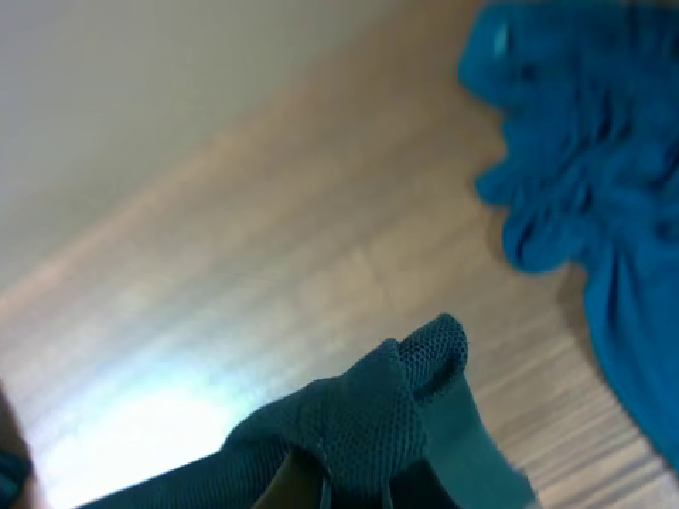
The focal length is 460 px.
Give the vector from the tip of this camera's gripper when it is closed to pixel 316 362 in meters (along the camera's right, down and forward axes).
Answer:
(-0.032, 0.095, 0.457)

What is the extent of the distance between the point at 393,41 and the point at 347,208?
0.833 ft

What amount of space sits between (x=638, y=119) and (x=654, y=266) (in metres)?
0.16

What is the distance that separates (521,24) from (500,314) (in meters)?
0.36

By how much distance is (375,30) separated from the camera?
65.6 centimetres

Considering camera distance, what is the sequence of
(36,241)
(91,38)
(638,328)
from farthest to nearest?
(36,241)
(91,38)
(638,328)

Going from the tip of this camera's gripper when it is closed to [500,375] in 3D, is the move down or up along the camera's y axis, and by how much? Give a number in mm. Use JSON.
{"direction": "down", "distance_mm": 93}

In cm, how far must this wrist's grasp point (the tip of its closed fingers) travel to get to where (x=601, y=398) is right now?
44.0

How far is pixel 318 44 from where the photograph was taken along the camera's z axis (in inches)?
25.53

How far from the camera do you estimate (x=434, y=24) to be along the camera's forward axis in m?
0.62

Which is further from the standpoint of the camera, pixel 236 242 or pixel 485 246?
pixel 236 242

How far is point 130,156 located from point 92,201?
102 mm

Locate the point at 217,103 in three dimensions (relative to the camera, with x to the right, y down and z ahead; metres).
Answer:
(-0.171, -0.212, 0.654)

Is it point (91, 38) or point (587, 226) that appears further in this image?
point (91, 38)

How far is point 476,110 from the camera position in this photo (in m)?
0.57

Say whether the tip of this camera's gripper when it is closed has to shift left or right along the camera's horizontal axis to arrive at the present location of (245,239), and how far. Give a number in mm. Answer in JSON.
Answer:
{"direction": "left", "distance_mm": 132}

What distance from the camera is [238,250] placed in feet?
2.08

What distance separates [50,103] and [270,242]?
30.0cm

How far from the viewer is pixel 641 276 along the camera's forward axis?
1.451ft

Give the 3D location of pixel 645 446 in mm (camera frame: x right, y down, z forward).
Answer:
(289, 181, 415)

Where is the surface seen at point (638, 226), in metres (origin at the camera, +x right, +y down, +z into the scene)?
(0.302, -0.028, 0.444)

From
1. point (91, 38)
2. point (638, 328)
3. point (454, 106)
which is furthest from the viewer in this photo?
point (454, 106)

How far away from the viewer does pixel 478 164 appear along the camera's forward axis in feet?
1.80

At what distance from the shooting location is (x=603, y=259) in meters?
0.45

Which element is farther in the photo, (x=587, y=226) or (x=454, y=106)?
(x=454, y=106)

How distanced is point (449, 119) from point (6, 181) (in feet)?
1.88

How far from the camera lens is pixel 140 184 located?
0.72 meters
